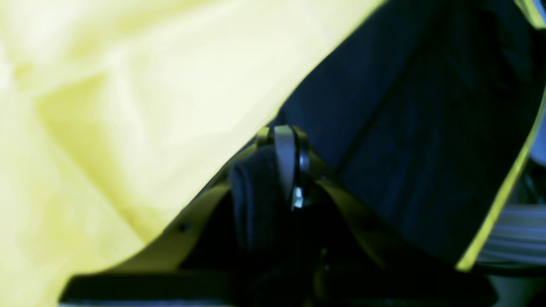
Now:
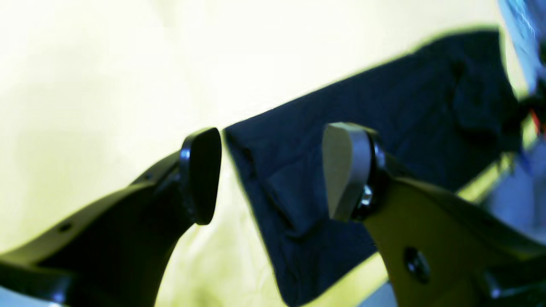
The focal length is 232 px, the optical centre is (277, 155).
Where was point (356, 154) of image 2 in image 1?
moved
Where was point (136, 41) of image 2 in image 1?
[71, 219]
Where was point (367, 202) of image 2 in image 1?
on the gripper
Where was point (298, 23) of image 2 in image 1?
[260, 72]
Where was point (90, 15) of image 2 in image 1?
[0, 218]
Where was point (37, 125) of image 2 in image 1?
out of view
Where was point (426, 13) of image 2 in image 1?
out of view
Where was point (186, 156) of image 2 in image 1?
moved
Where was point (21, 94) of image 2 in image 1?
out of view
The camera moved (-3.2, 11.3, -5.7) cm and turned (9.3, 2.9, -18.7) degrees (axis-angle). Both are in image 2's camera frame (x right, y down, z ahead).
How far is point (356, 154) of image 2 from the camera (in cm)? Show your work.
In image 1: it moved, so can't triangulate
Depth by eye ≈ 8.2 cm
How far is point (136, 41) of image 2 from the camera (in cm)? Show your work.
In image 1: (71, 219)
Lens distortion: small
Without the rotation = (71, 219) rotated by (-9.3, -2.9, 18.7) degrees = (24, 186)
Parallax in y = 186 - 41 = 145 px
Pixels from centre = 186 - 155 = 31 px
Depth = (focal length × move down - pixels from centre × move ahead) / parallax = (232 × 11.3 - 31 × (-5.7)) / 145 = (2621.6 - (-176.7)) / 145 = 2798.3 / 145 = 19.3 cm
